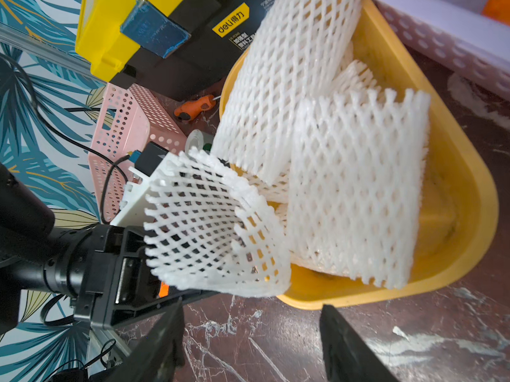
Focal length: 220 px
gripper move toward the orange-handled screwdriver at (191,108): left 107 millimeters; up 37 millimeters; forward 344 millimeters
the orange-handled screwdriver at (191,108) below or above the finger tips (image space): above
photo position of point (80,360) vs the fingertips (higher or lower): lower
